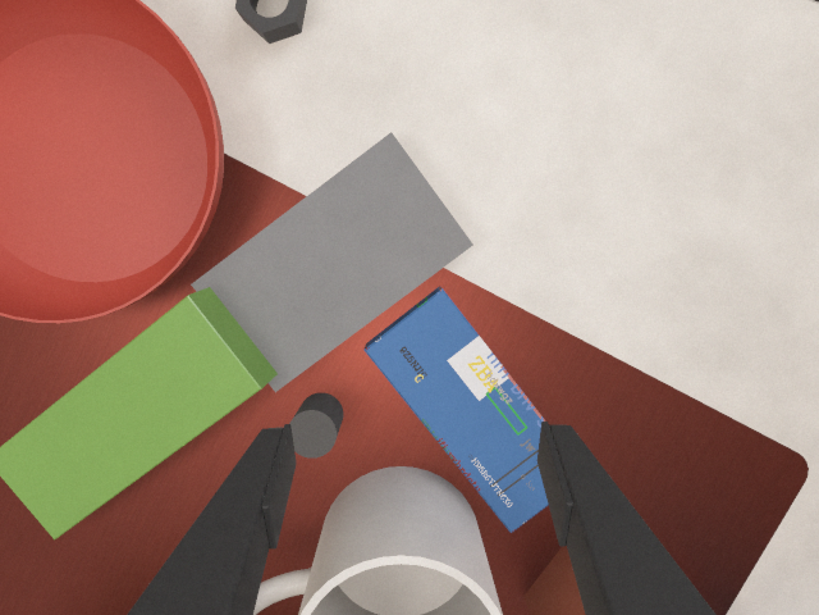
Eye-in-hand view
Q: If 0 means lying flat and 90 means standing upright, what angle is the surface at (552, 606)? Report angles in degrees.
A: 90 deg.
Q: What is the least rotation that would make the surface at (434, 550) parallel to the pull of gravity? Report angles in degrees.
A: 0 deg.
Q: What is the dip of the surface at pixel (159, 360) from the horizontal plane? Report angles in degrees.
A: 10 deg.
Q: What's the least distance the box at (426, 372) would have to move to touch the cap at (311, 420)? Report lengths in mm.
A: 27 millimetres.
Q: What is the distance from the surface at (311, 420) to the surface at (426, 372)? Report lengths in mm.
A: 52 millimetres.
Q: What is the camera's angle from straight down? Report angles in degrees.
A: 6 deg.
